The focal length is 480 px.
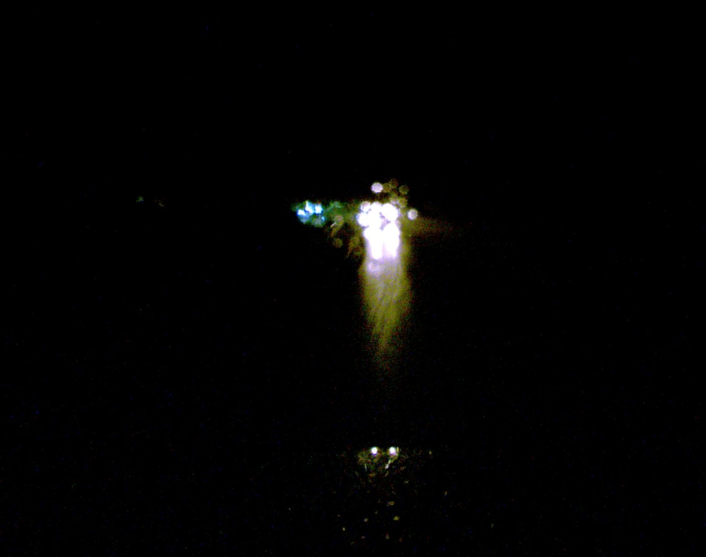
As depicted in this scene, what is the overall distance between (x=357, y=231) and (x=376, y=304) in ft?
62.4

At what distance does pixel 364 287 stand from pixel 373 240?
11.2 meters

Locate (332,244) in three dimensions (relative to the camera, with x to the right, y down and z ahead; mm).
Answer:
(-712, -1194, 17174)

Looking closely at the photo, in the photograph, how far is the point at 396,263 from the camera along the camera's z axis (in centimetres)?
1261

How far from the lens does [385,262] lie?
43.1 feet

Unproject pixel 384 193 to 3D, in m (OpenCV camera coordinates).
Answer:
(3.56, -9.94, 56.79)

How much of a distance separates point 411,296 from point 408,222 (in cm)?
2445

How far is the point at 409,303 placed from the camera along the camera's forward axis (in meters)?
8.00

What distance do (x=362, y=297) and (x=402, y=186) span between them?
43.7 metres

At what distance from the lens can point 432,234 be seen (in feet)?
71.2

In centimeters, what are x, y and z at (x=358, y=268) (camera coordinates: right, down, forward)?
(14, -24, 1241)

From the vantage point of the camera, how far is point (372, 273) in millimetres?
11515

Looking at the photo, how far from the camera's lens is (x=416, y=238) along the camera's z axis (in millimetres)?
20538

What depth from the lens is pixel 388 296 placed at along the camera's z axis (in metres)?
8.56

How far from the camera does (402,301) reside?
315 inches

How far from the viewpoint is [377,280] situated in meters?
10.5

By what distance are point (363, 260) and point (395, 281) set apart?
12.8 ft

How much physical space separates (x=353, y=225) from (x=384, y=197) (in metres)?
23.8
